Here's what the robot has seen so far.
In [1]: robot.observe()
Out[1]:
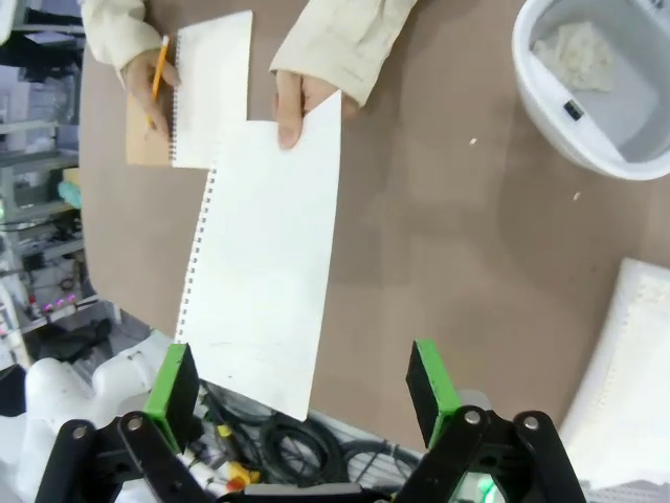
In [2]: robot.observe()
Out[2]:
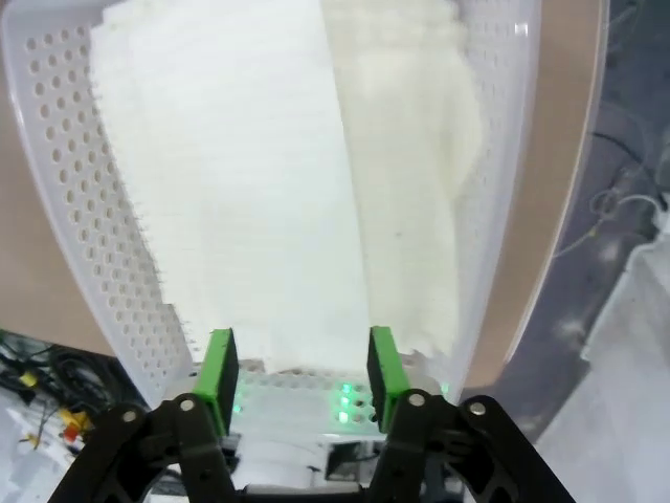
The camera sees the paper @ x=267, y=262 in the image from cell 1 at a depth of 10.3 inches.
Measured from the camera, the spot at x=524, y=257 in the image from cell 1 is 12.9 inches away.
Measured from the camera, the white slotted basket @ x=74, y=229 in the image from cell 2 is 6.7 inches away.
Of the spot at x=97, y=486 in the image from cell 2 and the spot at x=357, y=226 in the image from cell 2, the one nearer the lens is the spot at x=97, y=486 in the image from cell 2.
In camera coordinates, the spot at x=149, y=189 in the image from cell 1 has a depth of 21.9 inches.
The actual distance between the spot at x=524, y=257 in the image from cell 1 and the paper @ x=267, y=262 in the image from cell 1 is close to 9.2 inches.
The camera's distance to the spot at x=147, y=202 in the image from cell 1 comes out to 22.3 inches.
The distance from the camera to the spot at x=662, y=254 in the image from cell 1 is 10.1 inches.
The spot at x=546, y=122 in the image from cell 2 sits 7.0 inches from the camera.
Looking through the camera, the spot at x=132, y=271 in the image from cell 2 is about 8.7 inches away.
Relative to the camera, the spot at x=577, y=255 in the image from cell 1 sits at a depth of 11.9 inches.
